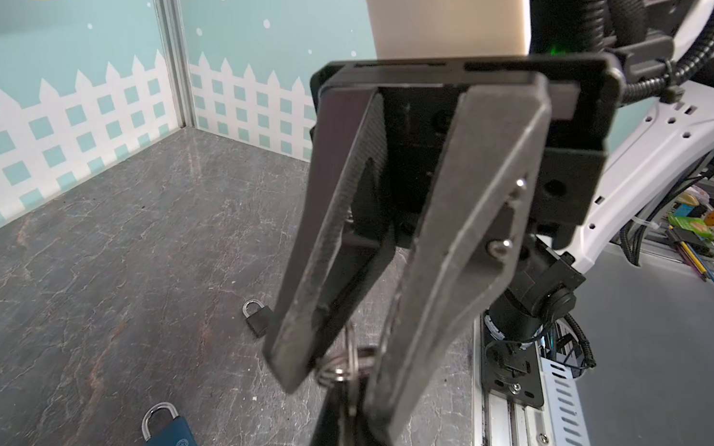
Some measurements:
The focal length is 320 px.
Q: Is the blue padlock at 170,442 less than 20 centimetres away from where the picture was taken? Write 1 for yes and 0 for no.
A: 0
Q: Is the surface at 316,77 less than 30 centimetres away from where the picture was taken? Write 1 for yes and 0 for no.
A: 1
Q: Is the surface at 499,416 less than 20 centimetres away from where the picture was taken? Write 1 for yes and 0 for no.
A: 0
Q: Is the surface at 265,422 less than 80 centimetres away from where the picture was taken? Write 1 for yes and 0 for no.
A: 1
